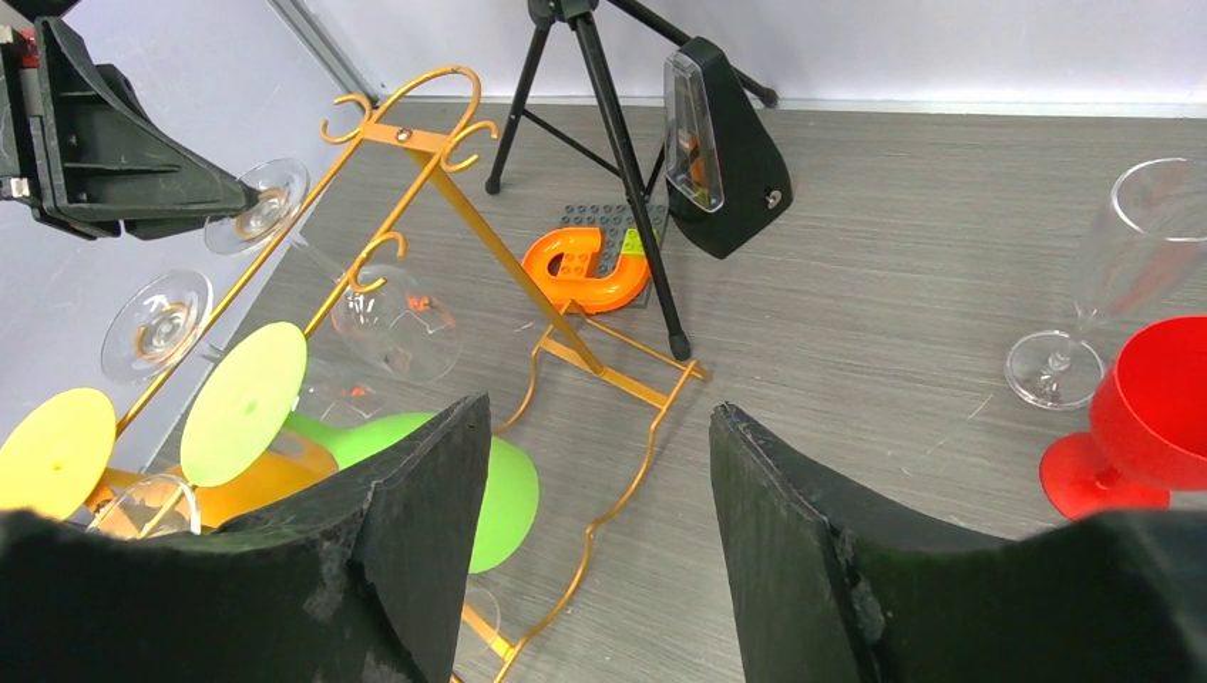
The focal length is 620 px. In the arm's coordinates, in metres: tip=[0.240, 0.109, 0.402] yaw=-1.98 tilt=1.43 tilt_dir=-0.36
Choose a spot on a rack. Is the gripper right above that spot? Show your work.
Rack: at (429, 145)
Going straight down, the gripper lands at: (763, 615)
Offset right in the picture ≈ -0.111 m
Offset up in the picture ≈ 0.188 m
Picture right, in the arm's axes = (cos(yaw), sin(yaw)) = (cos(-1.98), sin(-1.98)) = (-0.398, -0.917)
Picture up, in the arm's axes = (-sin(yaw), cos(yaw)) = (0.917, -0.398)
Move = offset right × picture right + offset up × picture up = -0.111 × (-0.398, -0.917) + 0.188 × (0.917, -0.398) = (0.217, 0.027) m
Goal = tip + move = (0.240, 0.109) + (0.217, 0.027) = (0.457, 0.136) m
Distance to move = √(0.217² + 0.027²) = 0.219 m
Lined up (within 0.02 m)? 0.219 ≥ 0.02, so no
